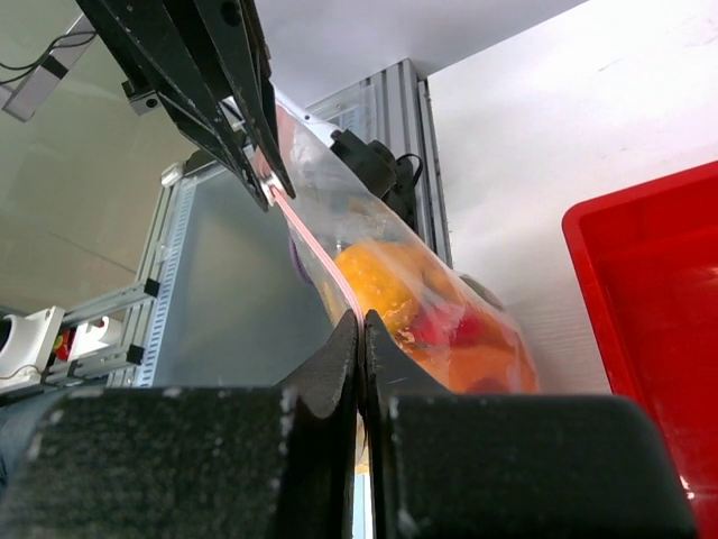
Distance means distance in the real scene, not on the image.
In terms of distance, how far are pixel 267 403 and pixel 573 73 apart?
0.605m

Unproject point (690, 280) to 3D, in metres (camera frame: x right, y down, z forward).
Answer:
(0.272, 0.007, 0.361)

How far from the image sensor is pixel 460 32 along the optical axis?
25.12 inches

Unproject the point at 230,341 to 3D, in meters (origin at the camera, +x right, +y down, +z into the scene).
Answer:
(-0.192, 0.101, 0.630)

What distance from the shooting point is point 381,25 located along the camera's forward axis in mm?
638

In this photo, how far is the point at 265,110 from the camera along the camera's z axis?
0.240m

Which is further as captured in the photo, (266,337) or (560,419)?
(266,337)

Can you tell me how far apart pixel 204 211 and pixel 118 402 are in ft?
2.784

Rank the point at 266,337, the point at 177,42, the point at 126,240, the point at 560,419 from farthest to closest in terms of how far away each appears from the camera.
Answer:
the point at 126,240, the point at 266,337, the point at 177,42, the point at 560,419

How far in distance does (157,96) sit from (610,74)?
19.11 inches

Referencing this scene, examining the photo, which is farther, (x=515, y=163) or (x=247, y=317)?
(x=247, y=317)

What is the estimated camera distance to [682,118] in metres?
0.427

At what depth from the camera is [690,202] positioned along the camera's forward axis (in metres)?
0.345

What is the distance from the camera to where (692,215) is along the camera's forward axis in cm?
35.6

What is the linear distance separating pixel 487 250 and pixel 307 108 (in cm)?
45.3

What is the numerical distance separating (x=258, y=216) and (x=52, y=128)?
113.2 cm

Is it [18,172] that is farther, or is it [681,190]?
[18,172]

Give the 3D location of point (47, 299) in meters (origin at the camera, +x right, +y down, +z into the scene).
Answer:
(-1.114, 0.097, 1.527)

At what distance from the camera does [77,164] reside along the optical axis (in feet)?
4.834

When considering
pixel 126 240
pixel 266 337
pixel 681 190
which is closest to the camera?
pixel 681 190

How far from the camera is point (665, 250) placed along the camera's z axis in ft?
1.249

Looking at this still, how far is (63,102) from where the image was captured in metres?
1.438

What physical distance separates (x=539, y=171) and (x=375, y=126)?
0.268 m
